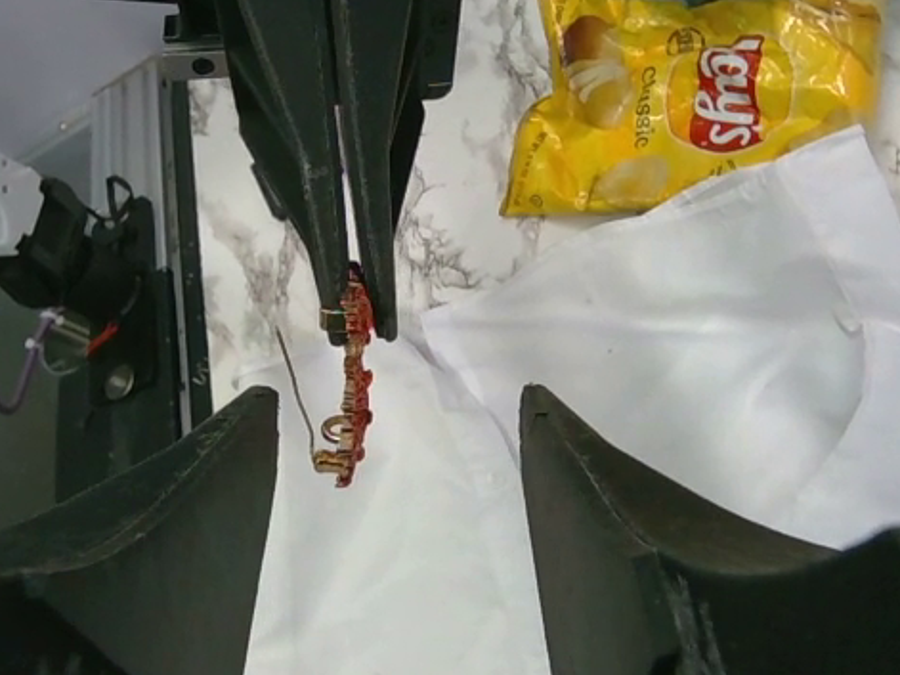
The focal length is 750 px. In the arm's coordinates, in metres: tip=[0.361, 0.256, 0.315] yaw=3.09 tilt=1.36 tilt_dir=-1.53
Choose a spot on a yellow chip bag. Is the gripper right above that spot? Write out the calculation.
Yellow chip bag: pixel (675, 94)
Going straight down, the gripper lands at: (651, 573)
Error right in the image ~ 0.060 m
Error up in the image ~ 0.276 m
Image right, in the arm's axes = (cos(yaw), sin(yaw)) = (cos(3.09), sin(3.09)) = (-0.999, 0.052)
Image up, in the arm's axes = (-sin(yaw), cos(yaw)) = (-0.052, -0.999)
Move = error right * image right + error up * image up = 0.060 * (-0.999, 0.052) + 0.276 * (-0.052, -0.999) = (-0.074, -0.273) m
New position = tip + move = (0.361, 0.256) + (-0.074, -0.273) = (0.287, -0.017) m
Distance to move = sqrt((-0.074)**2 + (-0.273)**2) = 0.283 m
Lined up (within 0.02 m)? 0.283 >= 0.02, so no
